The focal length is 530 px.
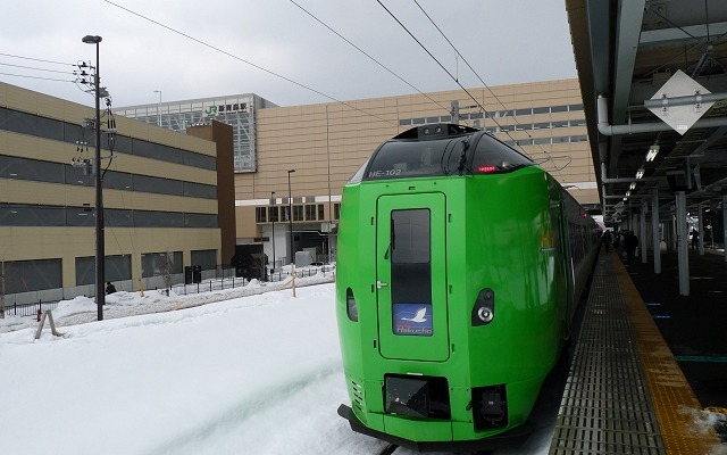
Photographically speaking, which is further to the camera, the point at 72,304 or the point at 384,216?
the point at 72,304

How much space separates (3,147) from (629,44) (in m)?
34.8

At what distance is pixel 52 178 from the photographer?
34.7m

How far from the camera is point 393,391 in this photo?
466cm

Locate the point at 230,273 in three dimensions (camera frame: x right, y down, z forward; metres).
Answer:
(-12.73, 4.39, 50.81)

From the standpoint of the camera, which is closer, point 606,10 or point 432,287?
point 432,287

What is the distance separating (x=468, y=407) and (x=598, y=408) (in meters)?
1.97

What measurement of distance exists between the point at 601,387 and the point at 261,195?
73938 millimetres

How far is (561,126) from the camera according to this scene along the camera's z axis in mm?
67375

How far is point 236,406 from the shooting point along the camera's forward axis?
21.5 feet

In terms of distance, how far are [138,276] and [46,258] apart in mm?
7918

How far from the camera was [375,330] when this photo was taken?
4746 millimetres

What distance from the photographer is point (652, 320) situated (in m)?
10.9

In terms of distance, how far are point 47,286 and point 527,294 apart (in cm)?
3625

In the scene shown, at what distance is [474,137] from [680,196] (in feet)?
42.4

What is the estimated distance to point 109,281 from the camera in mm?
38281

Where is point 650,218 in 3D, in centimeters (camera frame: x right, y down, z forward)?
(1898, -56, 3525)

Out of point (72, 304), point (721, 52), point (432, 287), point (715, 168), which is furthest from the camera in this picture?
point (72, 304)

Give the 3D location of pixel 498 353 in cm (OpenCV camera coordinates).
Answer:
(113, 106, 449)

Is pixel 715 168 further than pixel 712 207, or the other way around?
pixel 712 207

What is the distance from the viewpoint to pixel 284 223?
256 ft

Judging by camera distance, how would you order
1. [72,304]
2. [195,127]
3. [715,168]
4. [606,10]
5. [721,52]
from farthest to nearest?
1. [195,127]
2. [72,304]
3. [715,168]
4. [721,52]
5. [606,10]

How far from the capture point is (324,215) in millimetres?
75250
